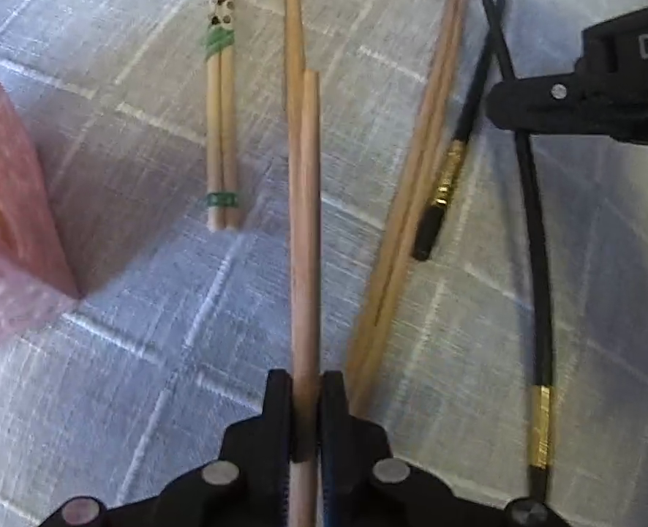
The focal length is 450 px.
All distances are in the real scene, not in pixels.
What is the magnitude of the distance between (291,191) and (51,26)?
0.112m

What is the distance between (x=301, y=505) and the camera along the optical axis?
110mm

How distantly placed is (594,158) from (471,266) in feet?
0.307

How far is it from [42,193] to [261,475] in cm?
9.9

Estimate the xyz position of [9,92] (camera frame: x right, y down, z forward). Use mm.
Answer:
(-106, -59, 117)

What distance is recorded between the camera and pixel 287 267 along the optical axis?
0.128 meters

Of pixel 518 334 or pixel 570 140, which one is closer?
pixel 518 334

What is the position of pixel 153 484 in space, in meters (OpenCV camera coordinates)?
(-0.046, 0.060, 0.105)

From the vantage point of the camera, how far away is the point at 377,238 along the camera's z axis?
137 mm

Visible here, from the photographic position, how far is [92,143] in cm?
12.2

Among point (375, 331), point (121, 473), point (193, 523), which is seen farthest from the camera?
point (375, 331)

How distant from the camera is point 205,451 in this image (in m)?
0.111

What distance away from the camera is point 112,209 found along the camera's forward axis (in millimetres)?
119

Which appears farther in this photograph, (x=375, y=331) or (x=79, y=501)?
(x=375, y=331)

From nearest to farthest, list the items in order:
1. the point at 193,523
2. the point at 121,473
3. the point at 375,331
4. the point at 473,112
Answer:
the point at 193,523 < the point at 121,473 < the point at 375,331 < the point at 473,112

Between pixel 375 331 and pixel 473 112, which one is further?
pixel 473 112

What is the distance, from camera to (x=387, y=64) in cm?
15.5

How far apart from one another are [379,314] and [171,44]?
4.46 inches

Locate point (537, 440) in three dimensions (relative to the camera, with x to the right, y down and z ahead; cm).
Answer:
(7.5, 6.1, 13.5)

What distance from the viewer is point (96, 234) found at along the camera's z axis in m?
0.116

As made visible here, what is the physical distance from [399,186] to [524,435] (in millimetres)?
94

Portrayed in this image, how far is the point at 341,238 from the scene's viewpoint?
0.134 meters

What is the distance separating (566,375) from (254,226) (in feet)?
0.398
